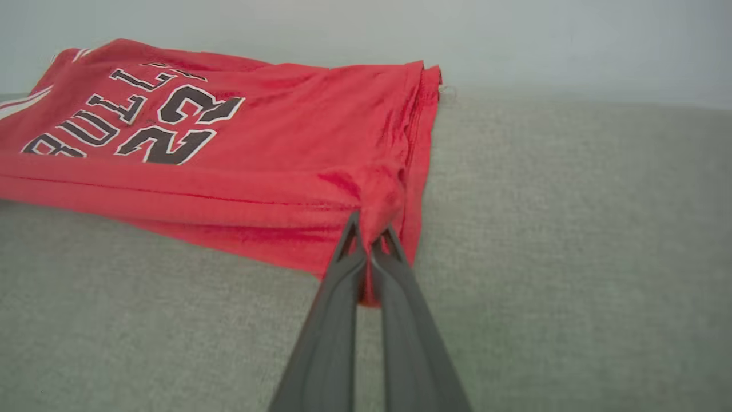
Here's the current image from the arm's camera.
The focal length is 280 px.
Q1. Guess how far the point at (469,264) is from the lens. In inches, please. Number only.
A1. 6.0

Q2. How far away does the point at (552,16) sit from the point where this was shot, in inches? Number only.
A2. 12.2

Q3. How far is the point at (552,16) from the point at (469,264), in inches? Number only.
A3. 13.1

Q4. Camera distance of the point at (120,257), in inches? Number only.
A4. 6.5

